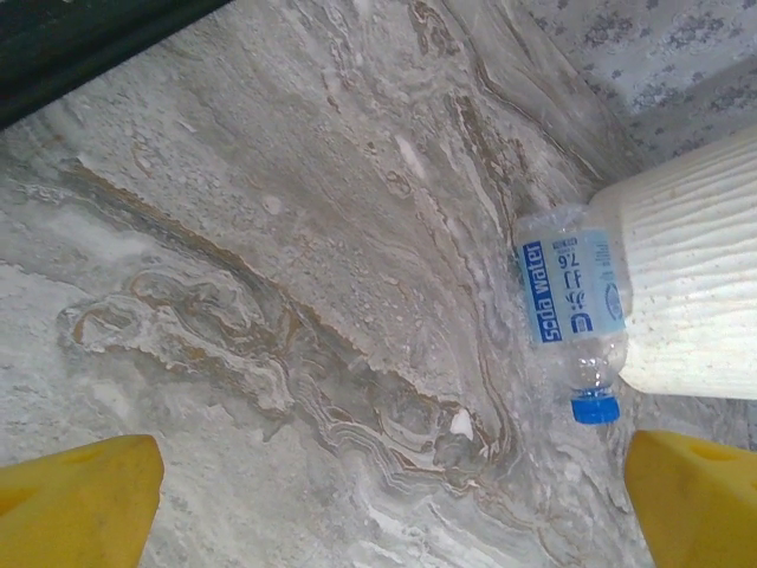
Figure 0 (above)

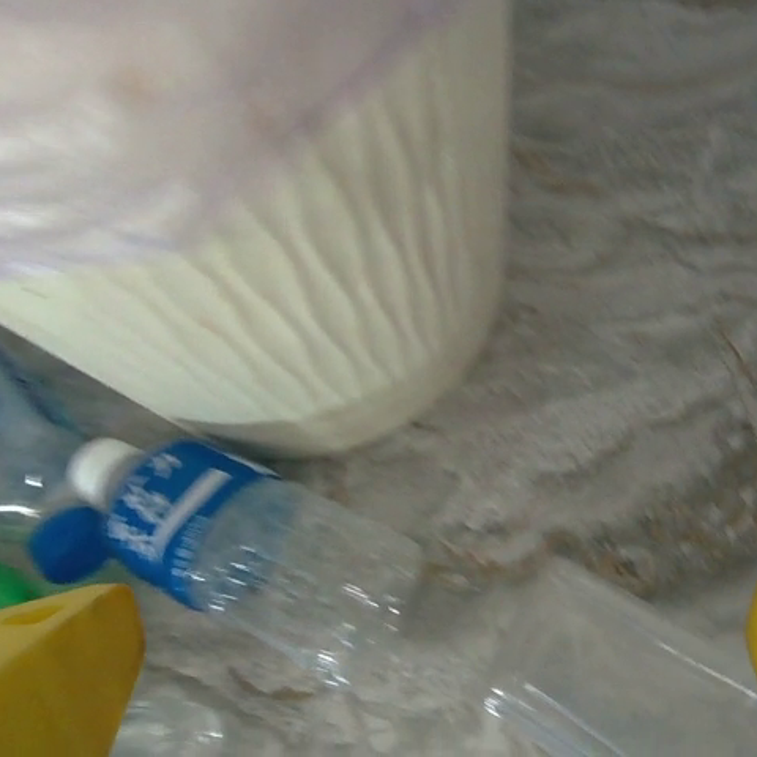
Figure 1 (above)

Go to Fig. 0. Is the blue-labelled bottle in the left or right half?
right
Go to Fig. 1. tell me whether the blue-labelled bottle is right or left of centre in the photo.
left
